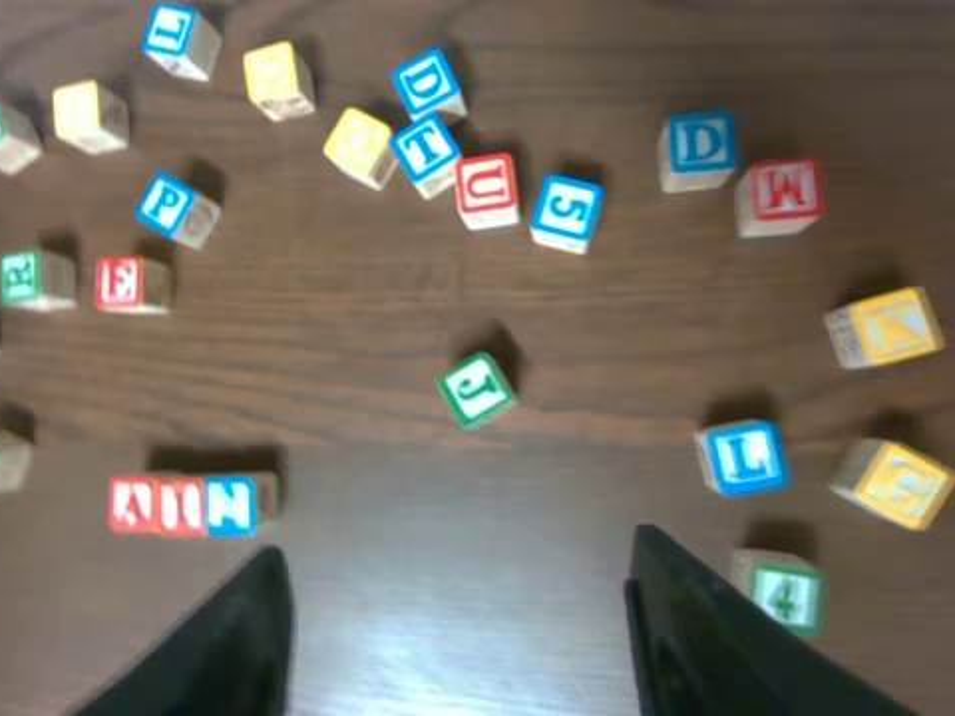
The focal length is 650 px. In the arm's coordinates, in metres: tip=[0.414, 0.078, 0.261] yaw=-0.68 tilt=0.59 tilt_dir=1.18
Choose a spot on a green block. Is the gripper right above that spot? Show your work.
Green block: at (476, 390)
Spot straight below the gripper: (534, 481)
Gap right in the image: about -0.028 m
Gap up in the image: about 0.047 m
Image right, in the arm's axes = (cos(yaw), sin(yaw)) = (cos(-0.68), sin(-0.68)) = (0.778, -0.629)
Image up, in the arm's axes = (-sin(yaw), cos(yaw)) = (0.629, 0.778)
Move = gap right * image right + gap up * image up = -0.028 * (0.778, -0.629) + 0.047 * (0.629, 0.778) = (0.008, 0.054) m
Target = tip + move = (0.414, 0.078) + (0.008, 0.054) = (0.422, 0.132) m
Distance to move = sqrt(0.008^2 + 0.054^2) = 0.055 m
Lined up (within 0.02 m)? 0.055 >= 0.02, so no
